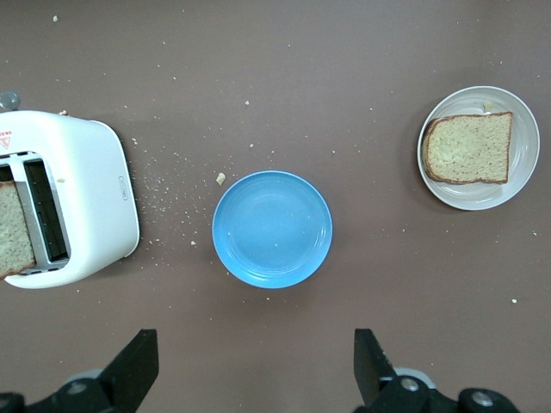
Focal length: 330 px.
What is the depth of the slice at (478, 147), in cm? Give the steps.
True span ~ 14.2 cm
Opposite edges: (422, 149), (509, 147)
Span in the image = sqrt((509 - 422)**2 + (149 - 147)**2) = 87 px
Depth = focal length * true span / span in the image = 330 * 14.2 / 87 = 53.9 cm
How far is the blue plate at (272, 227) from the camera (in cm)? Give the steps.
True span ~ 19.7 cm
Opposite edges: (213, 229), (331, 229)
Span in the image = 331 - 213 = 118 px
Depth = focal length * true span / span in the image = 330 * 19.7 / 118 = 55.1 cm
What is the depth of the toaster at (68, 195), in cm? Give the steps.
True span ~ 21.5 cm
Opposite edges: (65, 115), (73, 282)
Span in the image = sqrt((73 - 65)**2 + (282 - 115)**2) = 167 px
Depth = focal length * true span / span in the image = 330 * 21.5 / 167 = 42.5 cm
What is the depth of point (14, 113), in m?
0.392
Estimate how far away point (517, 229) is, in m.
0.573
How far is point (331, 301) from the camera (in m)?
0.590
